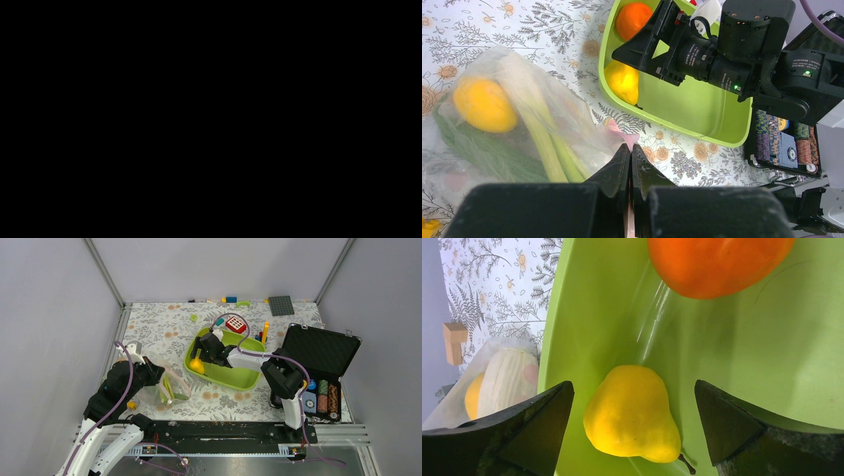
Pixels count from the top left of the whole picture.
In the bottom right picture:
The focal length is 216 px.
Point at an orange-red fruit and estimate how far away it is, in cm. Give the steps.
Pixel: (715, 263)
Endpoints: (655, 268), (773, 268)
Span in the image = 773 − 655 = 118 px
Real span ≈ 6.3 cm
Distance = focal length × real span ÷ span in the image = 216 × 6.3 ÷ 118 = 11.5 cm
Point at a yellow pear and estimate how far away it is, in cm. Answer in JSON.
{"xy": [631, 411], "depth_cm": 13.9}
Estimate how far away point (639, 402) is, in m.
0.143
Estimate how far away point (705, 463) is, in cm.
17.9
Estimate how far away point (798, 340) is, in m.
0.134
